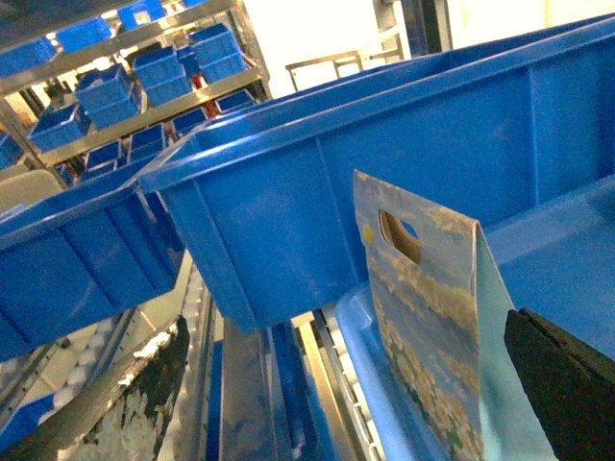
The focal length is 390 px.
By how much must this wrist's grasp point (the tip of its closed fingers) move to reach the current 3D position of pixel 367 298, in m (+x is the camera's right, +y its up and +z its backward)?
(0.038, -0.030, -0.246)

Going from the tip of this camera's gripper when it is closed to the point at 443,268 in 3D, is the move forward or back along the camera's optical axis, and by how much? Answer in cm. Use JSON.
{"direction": "forward", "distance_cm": 5.2}

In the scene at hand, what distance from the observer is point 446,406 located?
0.197 metres

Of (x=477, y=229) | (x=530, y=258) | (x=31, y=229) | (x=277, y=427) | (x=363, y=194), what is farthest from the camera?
(x=31, y=229)

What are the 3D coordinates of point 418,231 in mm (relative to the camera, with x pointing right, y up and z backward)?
(43, 3, -163)

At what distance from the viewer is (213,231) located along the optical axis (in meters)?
0.310

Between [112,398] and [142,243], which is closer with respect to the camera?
[112,398]

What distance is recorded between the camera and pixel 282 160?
0.300 m

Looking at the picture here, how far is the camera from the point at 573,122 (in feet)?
1.164

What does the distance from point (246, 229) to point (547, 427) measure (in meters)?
0.259

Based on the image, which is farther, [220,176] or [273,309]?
[273,309]

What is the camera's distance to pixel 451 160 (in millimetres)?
338

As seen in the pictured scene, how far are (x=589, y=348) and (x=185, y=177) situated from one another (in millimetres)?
263

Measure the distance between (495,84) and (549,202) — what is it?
0.132 m

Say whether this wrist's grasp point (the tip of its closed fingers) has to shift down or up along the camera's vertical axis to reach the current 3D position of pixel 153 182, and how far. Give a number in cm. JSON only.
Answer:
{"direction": "up", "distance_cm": 6.4}

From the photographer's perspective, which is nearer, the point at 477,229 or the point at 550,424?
the point at 550,424

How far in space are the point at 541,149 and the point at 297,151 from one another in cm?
23.0

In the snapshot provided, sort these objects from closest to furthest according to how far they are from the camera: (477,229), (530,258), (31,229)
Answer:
(477,229) < (530,258) < (31,229)

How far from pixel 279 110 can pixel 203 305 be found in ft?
1.123

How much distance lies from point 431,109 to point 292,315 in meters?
0.217

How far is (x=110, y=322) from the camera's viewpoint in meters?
0.571

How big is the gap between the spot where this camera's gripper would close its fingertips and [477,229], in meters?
0.060

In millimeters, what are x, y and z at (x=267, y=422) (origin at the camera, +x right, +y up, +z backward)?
(-33, -128, -269)

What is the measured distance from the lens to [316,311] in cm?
38.4

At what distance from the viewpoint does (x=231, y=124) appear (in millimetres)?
614

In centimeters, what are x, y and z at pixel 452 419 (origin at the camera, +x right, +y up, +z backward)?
(6.9, -9.1, -19.4)

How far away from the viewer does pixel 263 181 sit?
0.998ft
